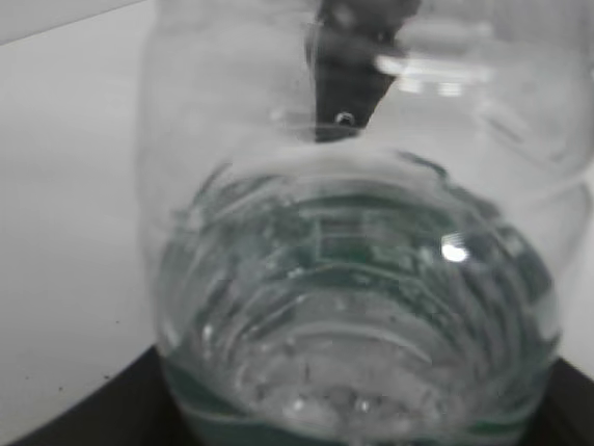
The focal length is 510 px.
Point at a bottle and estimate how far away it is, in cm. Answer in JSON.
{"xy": [370, 119], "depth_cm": 36.2}
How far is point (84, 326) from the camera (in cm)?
18.0
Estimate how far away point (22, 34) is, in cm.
44.2
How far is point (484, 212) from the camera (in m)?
0.266
